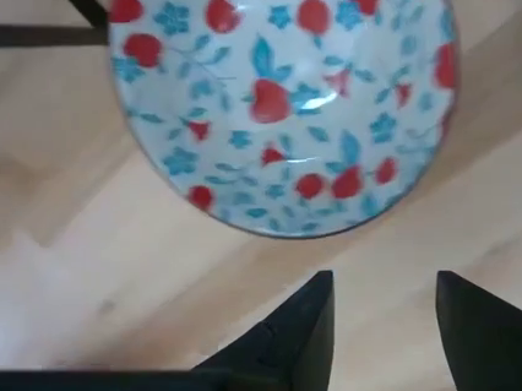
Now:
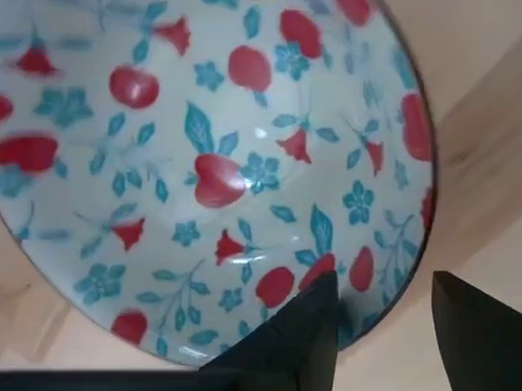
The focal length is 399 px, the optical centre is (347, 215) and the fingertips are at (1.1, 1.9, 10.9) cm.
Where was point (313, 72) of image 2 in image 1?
[363, 26]
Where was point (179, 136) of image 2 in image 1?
[245, 61]
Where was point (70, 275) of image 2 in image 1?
[160, 151]
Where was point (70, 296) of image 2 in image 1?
[159, 166]
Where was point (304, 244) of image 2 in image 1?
[334, 158]
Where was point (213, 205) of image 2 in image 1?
[263, 120]
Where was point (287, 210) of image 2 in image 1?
[321, 131]
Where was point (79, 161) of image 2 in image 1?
[173, 66]
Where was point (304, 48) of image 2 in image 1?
[362, 7]
